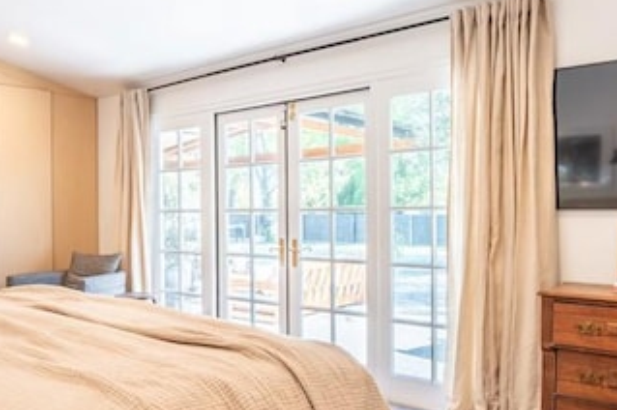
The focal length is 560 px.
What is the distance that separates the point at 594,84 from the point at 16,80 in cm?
449

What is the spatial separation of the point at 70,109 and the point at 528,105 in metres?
4.14

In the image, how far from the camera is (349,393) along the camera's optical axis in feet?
5.02

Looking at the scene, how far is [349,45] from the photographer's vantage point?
12.3 feet

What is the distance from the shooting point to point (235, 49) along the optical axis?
13.7ft

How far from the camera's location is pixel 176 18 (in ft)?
12.2

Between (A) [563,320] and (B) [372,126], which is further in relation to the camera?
(B) [372,126]

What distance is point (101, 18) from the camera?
3846mm

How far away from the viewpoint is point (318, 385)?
1470mm

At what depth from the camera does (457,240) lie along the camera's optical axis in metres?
3.22

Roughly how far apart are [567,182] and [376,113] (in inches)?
49.0

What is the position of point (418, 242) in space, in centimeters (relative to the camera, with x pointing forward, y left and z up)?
(347, -68, -24)

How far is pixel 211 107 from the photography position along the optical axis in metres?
4.58

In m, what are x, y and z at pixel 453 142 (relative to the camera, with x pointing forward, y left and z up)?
(3.20, -0.82, 0.36)

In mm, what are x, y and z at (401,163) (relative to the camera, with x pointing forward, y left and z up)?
(3538, -583, 260)

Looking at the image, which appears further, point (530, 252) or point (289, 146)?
point (289, 146)

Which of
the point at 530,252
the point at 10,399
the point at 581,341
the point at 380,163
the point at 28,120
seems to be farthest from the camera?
the point at 28,120

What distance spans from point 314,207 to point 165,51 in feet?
5.51

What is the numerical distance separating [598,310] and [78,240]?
14.9 ft

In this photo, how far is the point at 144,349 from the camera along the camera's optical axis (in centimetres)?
164

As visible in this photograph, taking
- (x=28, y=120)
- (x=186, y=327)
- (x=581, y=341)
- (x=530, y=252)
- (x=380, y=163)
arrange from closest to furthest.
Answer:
(x=186, y=327) → (x=581, y=341) → (x=530, y=252) → (x=380, y=163) → (x=28, y=120)

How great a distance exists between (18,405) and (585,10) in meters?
3.04

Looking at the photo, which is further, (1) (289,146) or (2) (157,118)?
(2) (157,118)
